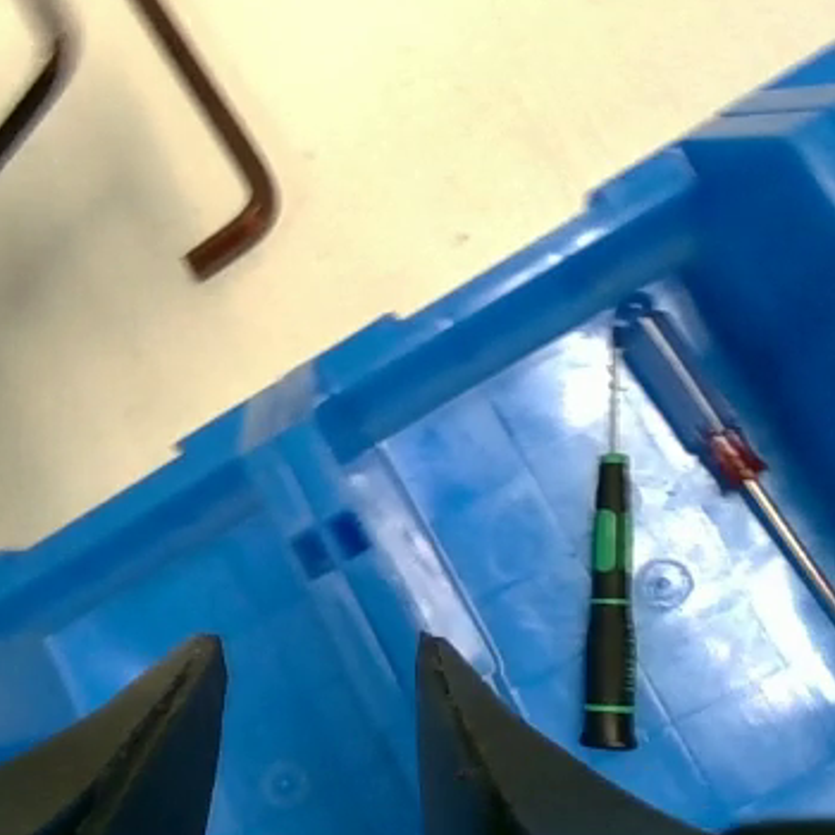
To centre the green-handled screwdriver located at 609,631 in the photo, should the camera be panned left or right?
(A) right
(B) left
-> A
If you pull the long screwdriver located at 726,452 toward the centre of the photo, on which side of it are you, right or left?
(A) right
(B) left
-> B
